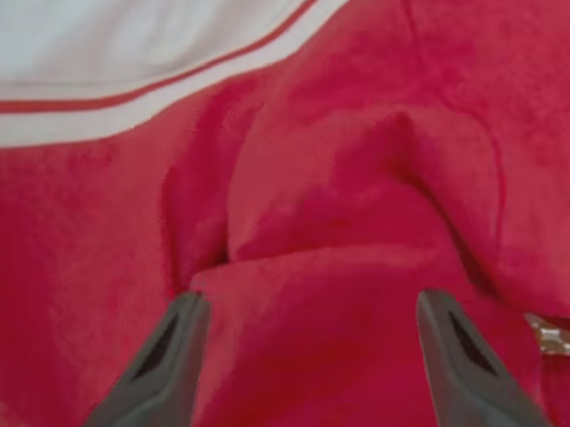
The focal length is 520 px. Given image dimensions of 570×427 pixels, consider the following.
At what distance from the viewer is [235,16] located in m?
0.161

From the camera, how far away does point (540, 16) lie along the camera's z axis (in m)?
0.131

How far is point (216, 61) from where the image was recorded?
0.522 feet

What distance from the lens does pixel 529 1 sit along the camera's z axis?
13.2 cm

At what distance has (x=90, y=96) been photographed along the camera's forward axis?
6.07 inches
